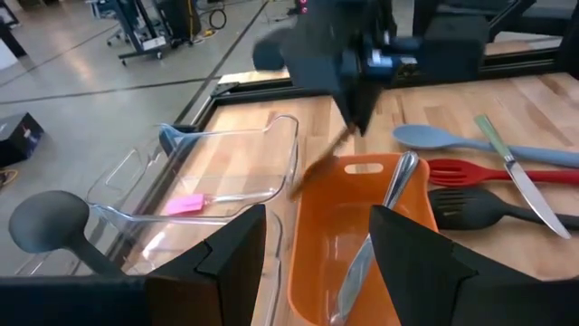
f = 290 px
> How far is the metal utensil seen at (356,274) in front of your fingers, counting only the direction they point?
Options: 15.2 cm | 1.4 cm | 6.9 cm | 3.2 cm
15.2 cm
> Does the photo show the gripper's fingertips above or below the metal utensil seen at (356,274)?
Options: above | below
above
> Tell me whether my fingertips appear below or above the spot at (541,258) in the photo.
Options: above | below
above
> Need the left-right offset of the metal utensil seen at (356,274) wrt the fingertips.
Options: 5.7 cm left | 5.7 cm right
5.7 cm right
